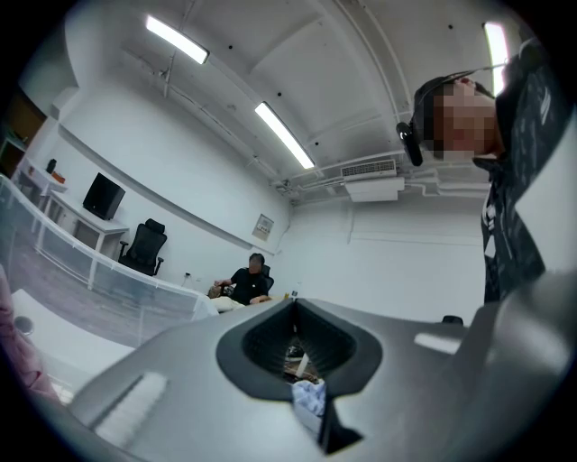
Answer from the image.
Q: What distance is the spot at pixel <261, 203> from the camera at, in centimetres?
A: approx. 307.9 cm
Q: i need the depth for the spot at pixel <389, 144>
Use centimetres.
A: approx. 168.9 cm
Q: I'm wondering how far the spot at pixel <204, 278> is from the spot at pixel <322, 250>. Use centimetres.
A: approx. 241.0 cm
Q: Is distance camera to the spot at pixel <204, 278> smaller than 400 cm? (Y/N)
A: Y
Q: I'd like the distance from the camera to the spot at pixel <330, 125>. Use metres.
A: approx. 1.823 m
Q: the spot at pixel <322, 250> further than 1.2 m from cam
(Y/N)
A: Y
